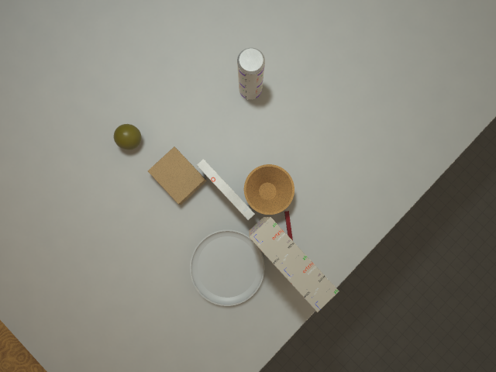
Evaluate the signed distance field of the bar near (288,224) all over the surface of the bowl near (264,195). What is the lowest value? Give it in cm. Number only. 2.7
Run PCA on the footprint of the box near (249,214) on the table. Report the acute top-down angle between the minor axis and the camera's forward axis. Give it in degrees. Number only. 47
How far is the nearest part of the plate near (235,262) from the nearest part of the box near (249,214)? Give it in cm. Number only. 3.0
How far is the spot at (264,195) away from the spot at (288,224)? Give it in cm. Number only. 8.2
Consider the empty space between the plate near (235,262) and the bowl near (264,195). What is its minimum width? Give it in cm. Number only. 6.7
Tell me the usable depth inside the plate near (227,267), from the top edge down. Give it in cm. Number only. 1.0
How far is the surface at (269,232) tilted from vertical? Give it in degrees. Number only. 90
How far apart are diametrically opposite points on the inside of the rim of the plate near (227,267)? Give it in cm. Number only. 15.4
